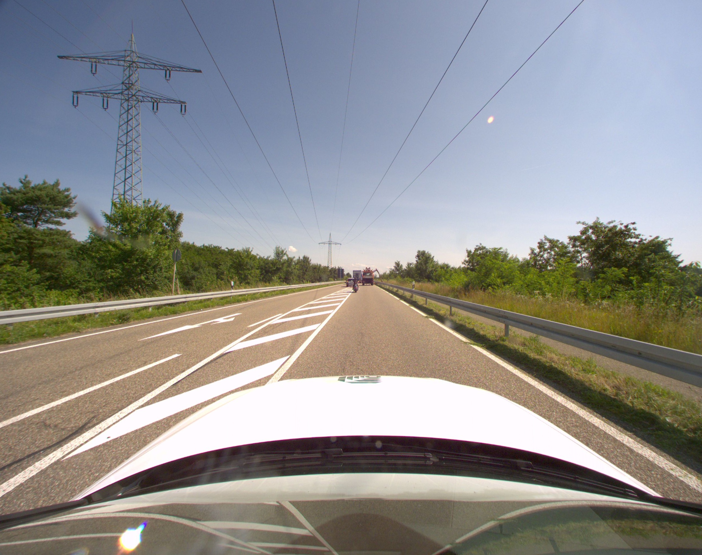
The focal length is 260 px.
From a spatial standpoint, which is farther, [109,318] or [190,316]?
[190,316]

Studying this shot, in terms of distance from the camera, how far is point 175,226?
18630mm

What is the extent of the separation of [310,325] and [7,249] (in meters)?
13.2

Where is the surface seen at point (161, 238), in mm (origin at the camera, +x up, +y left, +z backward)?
(2246, 11953, -16097)

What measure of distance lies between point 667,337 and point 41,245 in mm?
42548

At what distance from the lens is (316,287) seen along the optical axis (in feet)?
128

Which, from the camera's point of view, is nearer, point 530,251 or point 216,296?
point 216,296

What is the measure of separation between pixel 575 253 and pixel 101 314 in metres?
29.7

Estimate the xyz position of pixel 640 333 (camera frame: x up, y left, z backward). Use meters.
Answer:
(-1.35, -6.75, -6.22)

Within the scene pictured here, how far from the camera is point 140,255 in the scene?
47.7ft

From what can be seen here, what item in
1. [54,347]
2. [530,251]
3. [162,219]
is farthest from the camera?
[530,251]

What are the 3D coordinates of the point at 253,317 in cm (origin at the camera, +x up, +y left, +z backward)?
(-162, 407, -1038)

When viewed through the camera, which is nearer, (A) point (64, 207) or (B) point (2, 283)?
(B) point (2, 283)

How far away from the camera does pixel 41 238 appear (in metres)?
25.0

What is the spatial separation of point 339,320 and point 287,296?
13967 millimetres

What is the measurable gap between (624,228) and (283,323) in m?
18.6

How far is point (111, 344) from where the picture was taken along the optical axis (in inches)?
243

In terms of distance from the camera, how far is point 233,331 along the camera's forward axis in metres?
7.65

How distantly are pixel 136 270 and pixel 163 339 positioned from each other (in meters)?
10.2

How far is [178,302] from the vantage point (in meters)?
11.9

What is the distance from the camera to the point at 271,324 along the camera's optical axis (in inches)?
342

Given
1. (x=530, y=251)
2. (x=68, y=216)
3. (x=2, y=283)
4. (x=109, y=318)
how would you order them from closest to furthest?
(x=109, y=318) < (x=2, y=283) < (x=530, y=251) < (x=68, y=216)

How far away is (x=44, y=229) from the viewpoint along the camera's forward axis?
25.8 metres
